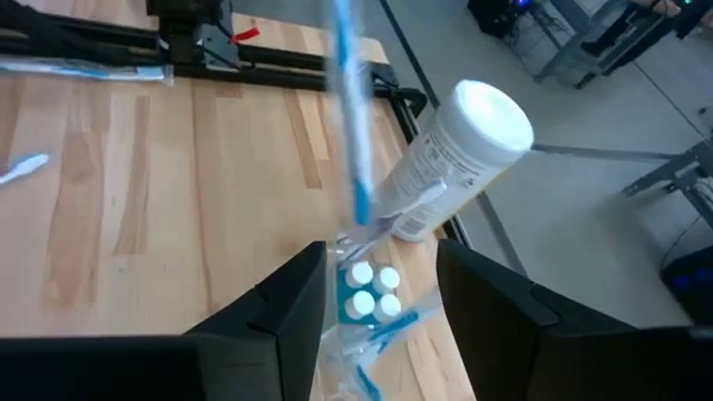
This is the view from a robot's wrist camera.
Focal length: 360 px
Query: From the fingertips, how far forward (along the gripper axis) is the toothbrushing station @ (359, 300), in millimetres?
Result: 192mm.
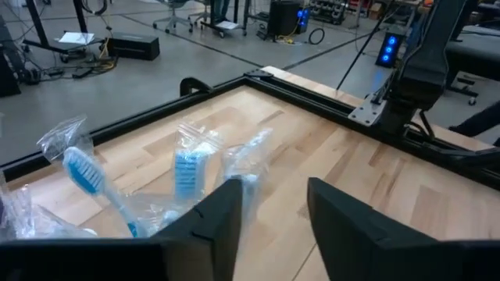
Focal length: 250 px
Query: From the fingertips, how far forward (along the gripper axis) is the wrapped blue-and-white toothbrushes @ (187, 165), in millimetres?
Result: 61mm.
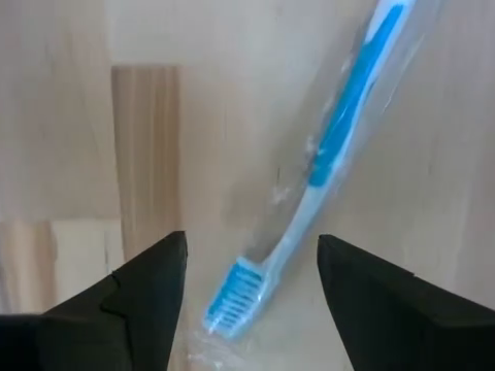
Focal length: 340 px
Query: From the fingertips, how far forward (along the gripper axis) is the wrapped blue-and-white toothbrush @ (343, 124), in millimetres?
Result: 13mm.
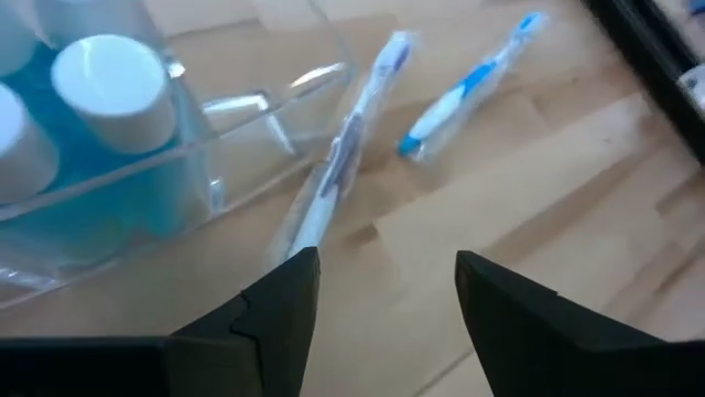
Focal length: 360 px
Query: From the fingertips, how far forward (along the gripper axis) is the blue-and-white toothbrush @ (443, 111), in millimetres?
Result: 141mm.
